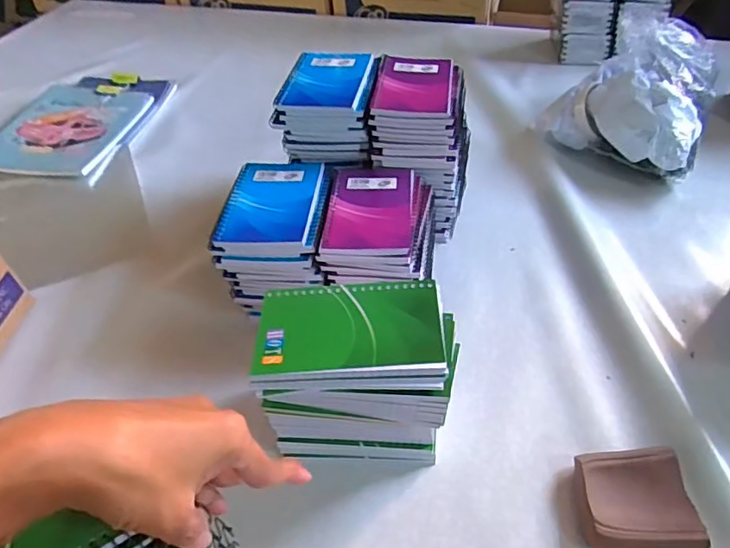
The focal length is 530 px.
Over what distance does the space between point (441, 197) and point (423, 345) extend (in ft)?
0.937

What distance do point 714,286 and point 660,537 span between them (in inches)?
13.08

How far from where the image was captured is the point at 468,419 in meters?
0.475

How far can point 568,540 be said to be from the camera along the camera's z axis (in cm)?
38.7

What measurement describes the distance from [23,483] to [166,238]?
0.519 m

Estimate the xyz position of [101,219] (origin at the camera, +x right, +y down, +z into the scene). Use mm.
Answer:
(-323, -66, 740)

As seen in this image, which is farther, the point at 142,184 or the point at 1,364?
the point at 142,184

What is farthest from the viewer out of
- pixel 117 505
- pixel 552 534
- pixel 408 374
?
pixel 552 534

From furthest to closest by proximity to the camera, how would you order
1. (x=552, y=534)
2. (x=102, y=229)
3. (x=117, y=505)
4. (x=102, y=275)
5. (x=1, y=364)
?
(x=102, y=229)
(x=102, y=275)
(x=1, y=364)
(x=552, y=534)
(x=117, y=505)

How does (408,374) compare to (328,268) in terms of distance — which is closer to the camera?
(408,374)

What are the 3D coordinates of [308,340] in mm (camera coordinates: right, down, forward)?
(-37, 48, 384)

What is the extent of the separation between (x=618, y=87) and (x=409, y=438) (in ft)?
1.881

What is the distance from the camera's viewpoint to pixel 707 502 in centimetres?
38.5

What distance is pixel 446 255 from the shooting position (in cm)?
64.9

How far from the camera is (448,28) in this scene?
1176mm

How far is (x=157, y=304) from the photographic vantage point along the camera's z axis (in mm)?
623

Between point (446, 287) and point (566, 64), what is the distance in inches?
26.89

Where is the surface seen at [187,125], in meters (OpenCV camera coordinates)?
(-0.273, -0.233, 0.917)

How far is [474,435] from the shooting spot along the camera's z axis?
1.515 ft

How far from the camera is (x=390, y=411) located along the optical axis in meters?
0.377

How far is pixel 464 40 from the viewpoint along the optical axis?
112.5 centimetres

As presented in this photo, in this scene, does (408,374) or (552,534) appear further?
(552,534)

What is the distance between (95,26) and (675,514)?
1.432 metres
